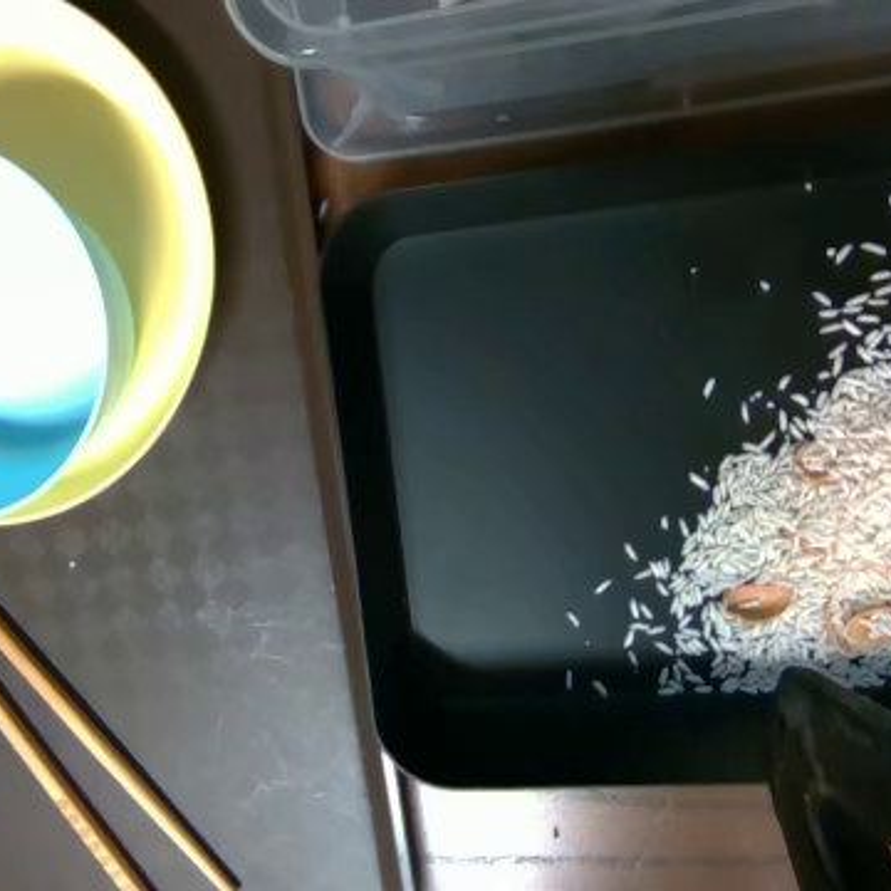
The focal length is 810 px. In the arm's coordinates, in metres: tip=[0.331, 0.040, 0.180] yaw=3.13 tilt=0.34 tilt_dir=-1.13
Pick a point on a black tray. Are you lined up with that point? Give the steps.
Black tray: at (533, 332)
Going straight down, the gripper lands at: (445, 479)
Error right in the picture ≈ 0.028 m
Error up in the picture ≈ 0.050 m
Picture right, in the arm's axes = (cos(yaw), sin(yaw)) = (cos(3.13), sin(3.13)) = (-1.000, 0.012)
Picture up, in the arm's axes = (-sin(yaw), cos(yaw)) = (-0.012, -1.000)
Move = error right × picture right + error up × picture up = 0.028 × (-1.000, 0.012) + 0.050 × (-0.012, -1.000) = (-0.029, -0.050) m
Target = tip + move = (0.331, 0.040) + (-0.029, -0.050) = (0.302, -0.010) m
Length of the move = √((-0.029)² + (-0.050)²) = 0.058 m
Lined up (within 0.02 m)? 0.058 ≥ 0.02, so no
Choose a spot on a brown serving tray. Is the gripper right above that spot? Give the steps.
Brown serving tray: at (164, 590)
Going straight down, the gripper lands at: (445, 479)
Error right in the picture ≈ -0.104 m
Error up in the picture ≈ -0.046 m
Picture right, in the arm's axes = (cos(yaw), sin(yaw)) = (cos(3.13), sin(3.13)) = (-1.000, 0.012)
Picture up, in the arm's axes = (-sin(yaw), cos(yaw)) = (-0.012, -1.000)
Move = error right × picture right + error up × picture up = -0.104 × (-1.000, 0.012) + (-0.046) × (-0.012, -1.000) = (0.105, 0.045) m
Target = tip + move = (0.331, 0.040) + (0.105, 0.045) = (0.436, 0.085) m
Length of the move = √(0.105² + 0.045²) = 0.114 m
Lined up (within 0.02 m)? 0.114 ≥ 0.02, so no
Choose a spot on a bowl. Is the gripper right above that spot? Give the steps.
Bowl: at (6, 75)
Going straight down, the gripper lands at: (445, 479)
Error right in the picture ≈ -0.156 m
Error up in the picture ≈ 0.140 m
Picture right, in the arm's axes = (cos(yaw), sin(yaw)) = (cos(3.13), sin(3.13)) = (-1.000, 0.012)
Picture up, in the arm's axes = (-sin(yaw), cos(yaw)) = (-0.012, -1.000)
Move = error right × picture right + error up × picture up = -0.156 × (-1.000, 0.012) + 0.140 × (-0.012, -1.000) = (0.154, -0.142) m
Target = tip + move = (0.331, 0.040) + (0.154, -0.142) = (0.485, -0.102) m
Length of the move = √(0.154² + (-0.142)²) = 0.209 m
Lined up (within 0.02 m)? 0.209 ≥ 0.02, so no
